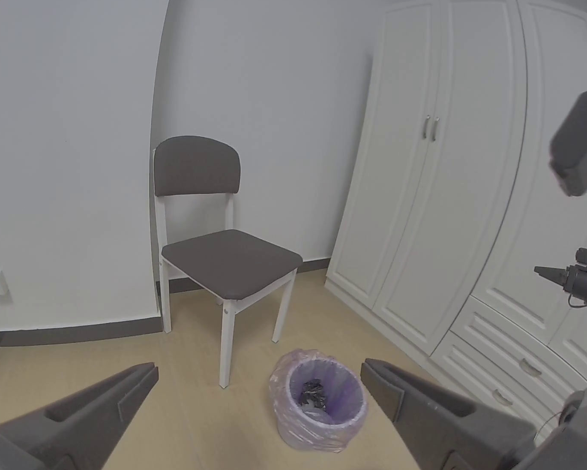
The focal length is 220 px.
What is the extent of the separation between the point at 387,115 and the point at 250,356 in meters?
1.319

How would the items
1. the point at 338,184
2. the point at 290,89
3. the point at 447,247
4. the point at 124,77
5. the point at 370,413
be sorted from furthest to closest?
the point at 338,184 > the point at 290,89 > the point at 447,247 > the point at 370,413 > the point at 124,77

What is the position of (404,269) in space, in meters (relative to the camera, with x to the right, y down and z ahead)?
(0.550, 0.161, 1.049)

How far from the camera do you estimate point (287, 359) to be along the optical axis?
596mm

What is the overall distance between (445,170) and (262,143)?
86.1 cm

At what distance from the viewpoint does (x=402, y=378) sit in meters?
0.067

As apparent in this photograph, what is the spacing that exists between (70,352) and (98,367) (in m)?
0.163

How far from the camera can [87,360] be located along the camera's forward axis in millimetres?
526

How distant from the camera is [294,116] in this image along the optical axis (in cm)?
114.2

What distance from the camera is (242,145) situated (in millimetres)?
1041

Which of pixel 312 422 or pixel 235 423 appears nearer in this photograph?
pixel 312 422

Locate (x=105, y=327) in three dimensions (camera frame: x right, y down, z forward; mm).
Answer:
(-741, 363, 634)

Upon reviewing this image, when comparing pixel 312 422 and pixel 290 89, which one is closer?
pixel 312 422

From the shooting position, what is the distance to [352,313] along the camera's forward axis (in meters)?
1.284

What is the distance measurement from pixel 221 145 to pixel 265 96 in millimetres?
428

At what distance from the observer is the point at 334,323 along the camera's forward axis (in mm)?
1156

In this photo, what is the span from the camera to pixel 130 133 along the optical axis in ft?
1.734

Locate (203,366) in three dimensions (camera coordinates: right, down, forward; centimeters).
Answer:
(-33.2, 50.3, 71.0)

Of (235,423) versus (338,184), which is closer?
(235,423)

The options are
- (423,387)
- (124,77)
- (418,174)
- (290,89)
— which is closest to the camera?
(423,387)

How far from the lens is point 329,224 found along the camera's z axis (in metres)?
1.618

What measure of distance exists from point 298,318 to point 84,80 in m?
1.326

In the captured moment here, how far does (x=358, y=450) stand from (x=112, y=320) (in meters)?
1.029
